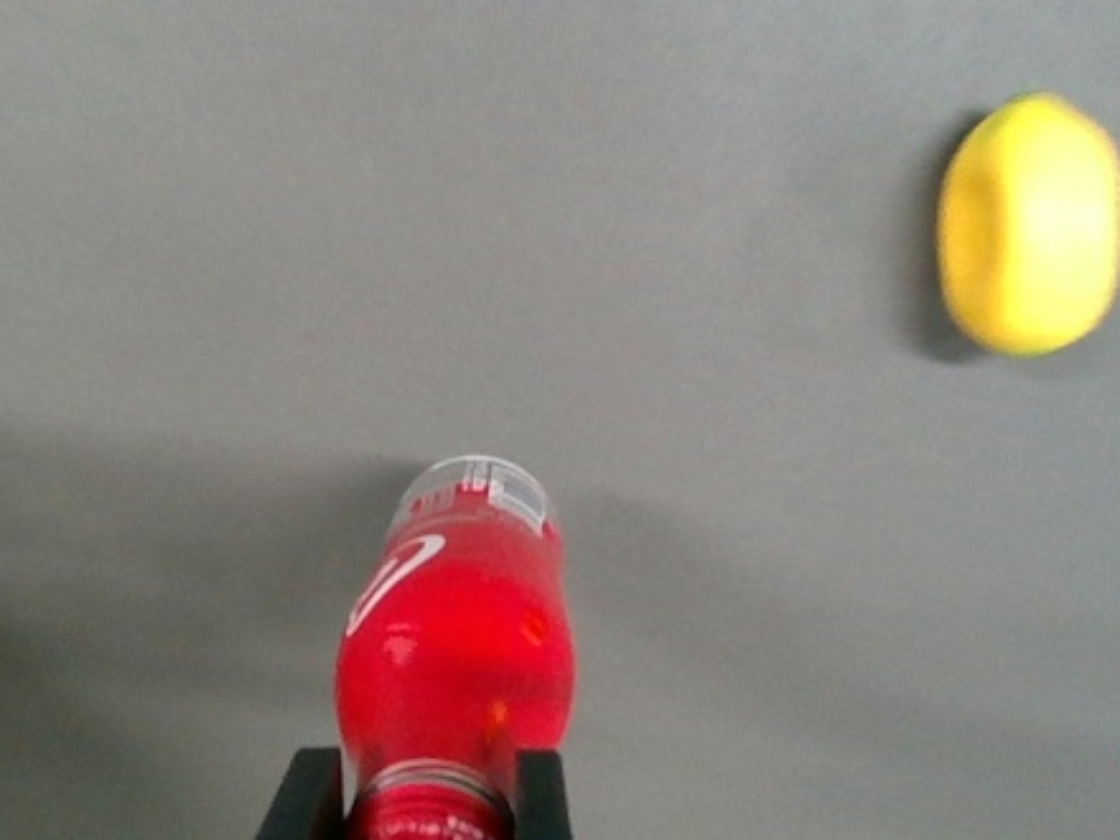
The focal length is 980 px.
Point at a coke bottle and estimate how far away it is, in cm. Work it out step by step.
Pixel: (454, 652)
Edges: (341, 725), (562, 730)
Size in pixels = √((562 - 341)² + (730 - 725)²) = 221 px
True size ≈ 4.1 cm
Distance from the camera = focal length × true size / size in pixels = 980 × 4.1 / 221 = 18.2 cm
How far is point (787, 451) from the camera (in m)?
0.383
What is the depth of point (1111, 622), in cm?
39.7
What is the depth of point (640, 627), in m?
0.404
